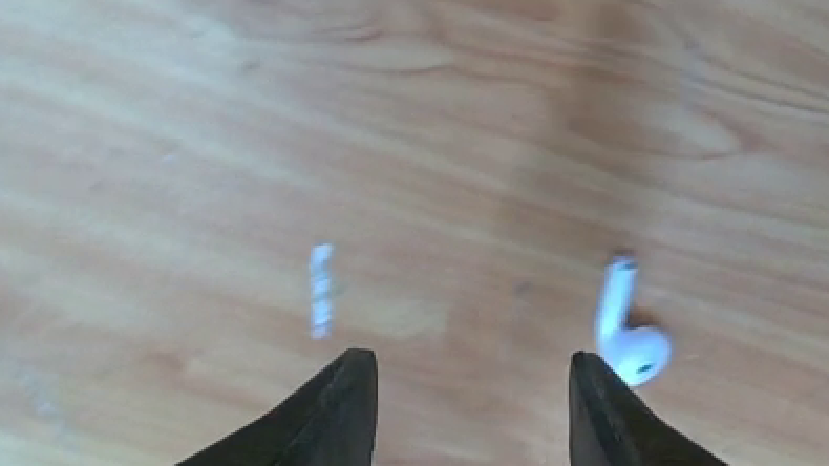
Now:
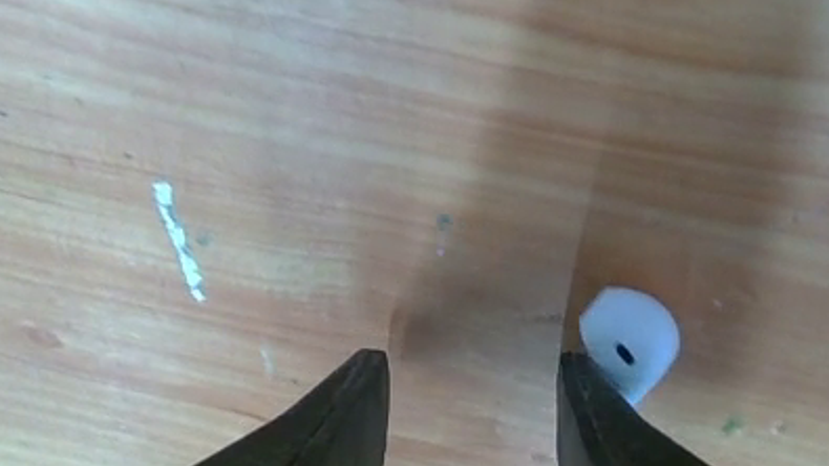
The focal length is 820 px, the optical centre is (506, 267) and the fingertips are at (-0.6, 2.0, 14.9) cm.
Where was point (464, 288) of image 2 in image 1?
[528, 338]
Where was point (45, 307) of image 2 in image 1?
[184, 336]
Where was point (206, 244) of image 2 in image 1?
[341, 293]
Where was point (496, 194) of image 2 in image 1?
[562, 272]
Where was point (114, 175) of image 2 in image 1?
[285, 237]
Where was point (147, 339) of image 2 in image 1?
[263, 366]
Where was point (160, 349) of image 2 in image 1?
[271, 375]
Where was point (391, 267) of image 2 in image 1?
[477, 319]
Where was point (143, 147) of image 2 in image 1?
[316, 219]
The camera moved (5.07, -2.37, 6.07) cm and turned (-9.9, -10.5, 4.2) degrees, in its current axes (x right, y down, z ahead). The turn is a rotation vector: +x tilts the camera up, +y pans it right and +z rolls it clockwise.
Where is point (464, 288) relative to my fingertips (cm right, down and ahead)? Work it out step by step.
Same point in image 1: (528, 338)
Lens distortion: small
With the camera's turn undone = (528, 338) rotated by (9.9, 10.5, -4.2) degrees = (681, 188)
Shift in x = 681 − 464 = 217 px
Pixels from centre = 681 − 506 = 175 px
Depth = (focal length × move right − pixels from centre × move ahead) ÷ shift = (820 × 5.07 − 175 × 6.07) ÷ 217 = (4157.4 − 1062.25) ÷ 217 = 3095.15 ÷ 217 = 14.3 cm
Right of the camera = (x − centre x) × depth ÷ focal length = (464 − 506) × 14.3 ÷ 820 = -0.7 cm
Down from the camera = (y − centre y) × depth ÷ focal length = (288 − 267) × 14.3 ÷ 820 = 0.4 cm
From the fingertips = (right, down, depth) − fingertips = (-0.7, 0.4, 14.3) − (-0.6, 2.0, 14.9) = (-0.1, -1.6, -0.6) cm
Would closing now pinch that exact spot? maybe
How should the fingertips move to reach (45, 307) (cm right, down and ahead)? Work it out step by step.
Same point in image 1: (184, 336)
Lens distortion: small
With the camera's turn undone = (184, 336) rotated by (9.9, 10.5, -4.2) degrees = (349, 211)
Shift in x = 349 − 45 = 304 px
Pixels from centre = 349 − 506 = -157 px
Depth = (focal length × move right − pixels from centre × move ahead) ÷ shift = (820 × 5.07 − (-157) × 6.07) ÷ 304 = (4157.4 − (-952.99)) ÷ 304 = 5110.39 ÷ 304 = 16.8 cm
Right of the camera ≈ -9.6 cm
Down from the camera ≈ 0.8 cm
From the fingertips = (right, down, depth) − fingertips = (-9.6, 0.8, 16.8) − (-0.6, 2.0, 14.9) = (-9.0, -1.2, 1.9) cm
Would closing now pinch that exact spot? no
